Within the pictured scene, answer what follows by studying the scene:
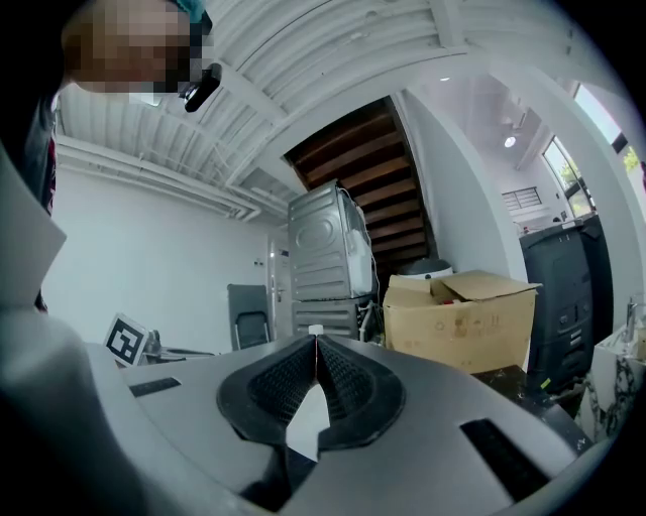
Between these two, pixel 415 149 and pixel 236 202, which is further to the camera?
pixel 236 202

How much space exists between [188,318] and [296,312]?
1.497 m

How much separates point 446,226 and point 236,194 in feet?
8.222

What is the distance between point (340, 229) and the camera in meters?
0.952

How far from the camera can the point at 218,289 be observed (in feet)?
5.838

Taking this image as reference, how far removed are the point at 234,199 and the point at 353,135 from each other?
1583mm

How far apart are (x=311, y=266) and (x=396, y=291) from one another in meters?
0.555

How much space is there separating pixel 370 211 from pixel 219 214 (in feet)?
7.108

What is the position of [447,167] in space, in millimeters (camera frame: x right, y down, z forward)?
(878, -634, 808)

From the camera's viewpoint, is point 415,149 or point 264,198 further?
point 264,198

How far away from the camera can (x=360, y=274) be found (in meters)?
0.912

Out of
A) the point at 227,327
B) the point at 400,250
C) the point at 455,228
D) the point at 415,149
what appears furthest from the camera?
the point at 400,250

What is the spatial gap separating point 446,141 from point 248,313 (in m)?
2.649

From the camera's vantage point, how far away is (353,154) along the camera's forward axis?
4.653ft

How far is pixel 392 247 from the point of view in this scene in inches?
82.81

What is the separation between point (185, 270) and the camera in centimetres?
149.1

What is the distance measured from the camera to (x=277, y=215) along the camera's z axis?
2.566 m

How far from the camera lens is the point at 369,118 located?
1.122 m

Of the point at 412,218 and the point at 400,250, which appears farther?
the point at 400,250

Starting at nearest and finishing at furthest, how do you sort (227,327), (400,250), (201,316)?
1. (201,316)
2. (227,327)
3. (400,250)

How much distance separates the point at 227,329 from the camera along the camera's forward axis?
1736mm

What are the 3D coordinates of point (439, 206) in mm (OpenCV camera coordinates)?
(1212, -535, 1324)

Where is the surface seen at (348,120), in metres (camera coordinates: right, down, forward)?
(0.258, -1.396, 1.234)
